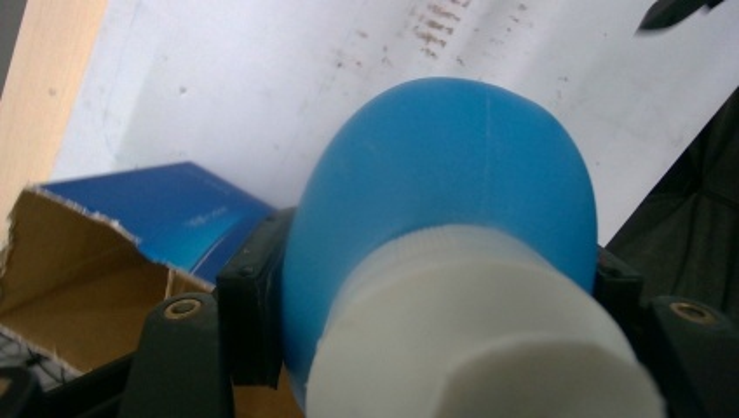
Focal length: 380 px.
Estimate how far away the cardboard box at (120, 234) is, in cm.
26.6
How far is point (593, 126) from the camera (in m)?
0.33
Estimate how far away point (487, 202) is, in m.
0.08
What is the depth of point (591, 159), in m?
0.33
